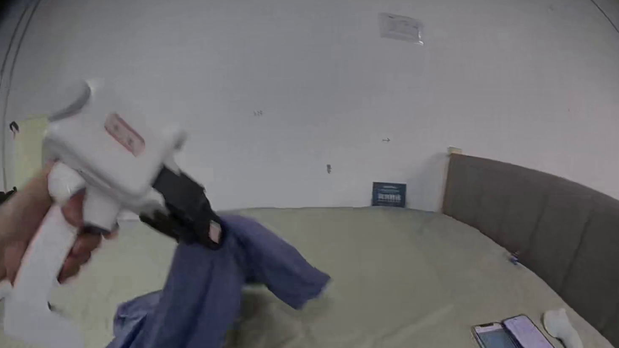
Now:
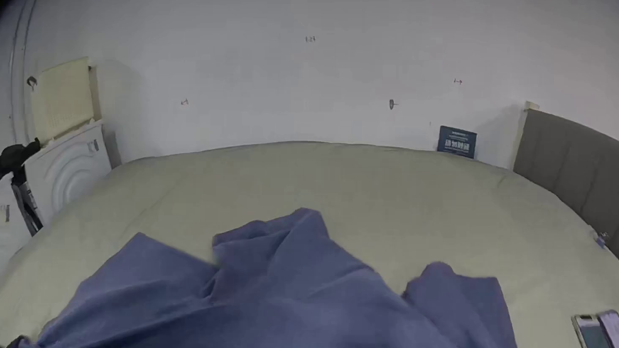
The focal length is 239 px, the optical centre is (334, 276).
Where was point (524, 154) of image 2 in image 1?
[449, 196]
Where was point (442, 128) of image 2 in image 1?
[375, 184]
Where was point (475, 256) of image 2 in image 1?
[382, 295]
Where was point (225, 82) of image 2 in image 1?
[186, 153]
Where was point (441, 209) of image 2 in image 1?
[361, 261]
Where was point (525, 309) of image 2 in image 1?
[421, 328]
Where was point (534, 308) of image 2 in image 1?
[430, 327]
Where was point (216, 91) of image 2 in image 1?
[178, 161]
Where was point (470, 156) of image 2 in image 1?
[402, 205]
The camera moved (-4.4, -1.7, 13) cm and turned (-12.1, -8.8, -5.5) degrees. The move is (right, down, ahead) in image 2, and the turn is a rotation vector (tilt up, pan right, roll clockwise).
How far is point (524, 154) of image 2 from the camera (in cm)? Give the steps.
In image 1: (449, 196)
Lens distortion: too large to triangulate
Depth by eye: about 67.7 cm
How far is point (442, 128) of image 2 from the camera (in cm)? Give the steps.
In image 1: (375, 184)
Lens distortion: too large to triangulate
Depth by eye: about 81.6 cm
